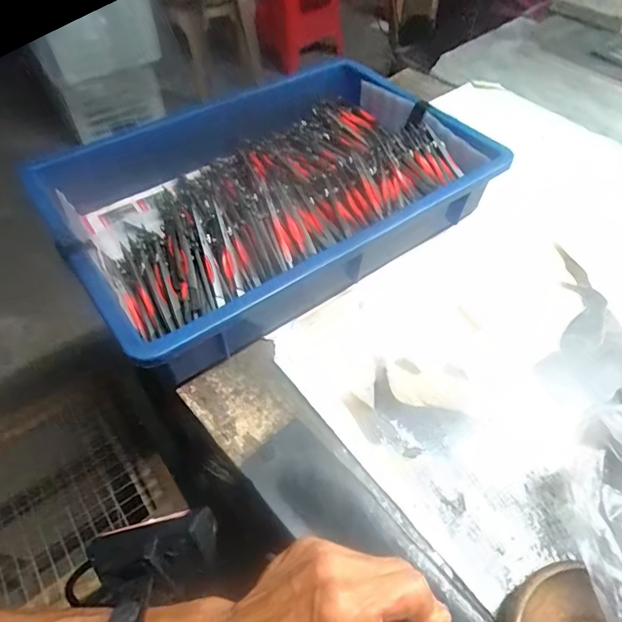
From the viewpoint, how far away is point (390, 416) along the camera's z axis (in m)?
0.380

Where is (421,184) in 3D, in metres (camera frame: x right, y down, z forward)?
(0.116, -0.132, 0.480)

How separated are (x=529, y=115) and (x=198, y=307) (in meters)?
0.565

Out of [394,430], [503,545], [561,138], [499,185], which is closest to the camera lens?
[503,545]

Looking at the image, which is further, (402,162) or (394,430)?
(402,162)

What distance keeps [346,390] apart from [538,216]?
31.2 cm

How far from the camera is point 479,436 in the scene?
371mm

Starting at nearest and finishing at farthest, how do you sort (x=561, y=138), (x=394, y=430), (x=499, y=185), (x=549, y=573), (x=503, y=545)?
1. (x=549, y=573)
2. (x=503, y=545)
3. (x=394, y=430)
4. (x=499, y=185)
5. (x=561, y=138)

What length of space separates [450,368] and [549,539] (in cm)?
14.6

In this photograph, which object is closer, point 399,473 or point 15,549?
point 399,473

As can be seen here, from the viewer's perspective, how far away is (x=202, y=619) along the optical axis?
0.225 meters

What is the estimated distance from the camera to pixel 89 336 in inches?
45.16

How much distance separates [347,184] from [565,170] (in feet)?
0.986

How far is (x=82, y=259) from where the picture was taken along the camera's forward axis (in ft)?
1.205

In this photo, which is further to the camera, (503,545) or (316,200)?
(316,200)

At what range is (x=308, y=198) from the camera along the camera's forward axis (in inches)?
17.79

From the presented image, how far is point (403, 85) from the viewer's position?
2.301ft

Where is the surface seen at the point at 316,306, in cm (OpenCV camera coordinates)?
(0.5, -0.4, 44.7)

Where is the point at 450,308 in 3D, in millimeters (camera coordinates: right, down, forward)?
(136, -2, 445)

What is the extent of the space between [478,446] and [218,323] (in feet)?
0.744

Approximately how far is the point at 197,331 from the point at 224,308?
2.6cm

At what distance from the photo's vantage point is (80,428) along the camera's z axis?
0.543 metres

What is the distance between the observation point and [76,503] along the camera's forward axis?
1.669ft
